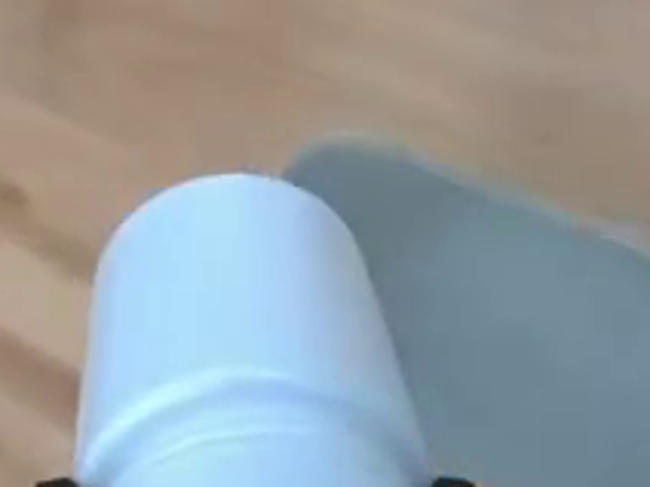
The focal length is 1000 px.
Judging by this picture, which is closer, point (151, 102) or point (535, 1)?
point (535, 1)

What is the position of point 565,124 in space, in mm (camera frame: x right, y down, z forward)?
(71, -35, 324)

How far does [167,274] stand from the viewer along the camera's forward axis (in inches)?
4.70

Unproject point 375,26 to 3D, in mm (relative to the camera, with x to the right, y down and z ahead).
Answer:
(15, -71, 346)

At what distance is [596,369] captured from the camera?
0.319 metres

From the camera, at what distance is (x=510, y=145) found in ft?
1.084

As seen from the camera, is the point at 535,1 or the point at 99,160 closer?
the point at 535,1

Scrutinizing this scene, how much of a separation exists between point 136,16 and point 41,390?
6.13 inches

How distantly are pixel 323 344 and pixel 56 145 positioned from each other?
0.316m

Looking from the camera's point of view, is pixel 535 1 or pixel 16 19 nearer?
pixel 535 1

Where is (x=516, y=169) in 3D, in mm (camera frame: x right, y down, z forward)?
(58, -22, 330)

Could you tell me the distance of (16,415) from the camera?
0.407 metres

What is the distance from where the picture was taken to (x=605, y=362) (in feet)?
1.042

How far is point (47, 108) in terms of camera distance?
39.9cm

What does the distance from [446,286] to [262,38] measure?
110 millimetres

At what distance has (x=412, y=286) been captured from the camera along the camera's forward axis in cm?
34.0

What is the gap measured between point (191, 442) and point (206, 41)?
0.969 ft

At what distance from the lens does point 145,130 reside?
14.99 inches

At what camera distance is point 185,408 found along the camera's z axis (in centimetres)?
9.5

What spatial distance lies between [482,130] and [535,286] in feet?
0.172

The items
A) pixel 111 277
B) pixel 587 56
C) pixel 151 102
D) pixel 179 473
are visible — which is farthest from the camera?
pixel 151 102

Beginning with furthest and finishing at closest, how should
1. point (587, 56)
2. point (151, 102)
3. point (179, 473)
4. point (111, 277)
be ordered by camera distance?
1. point (151, 102)
2. point (587, 56)
3. point (111, 277)
4. point (179, 473)

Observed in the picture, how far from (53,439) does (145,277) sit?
30.2cm
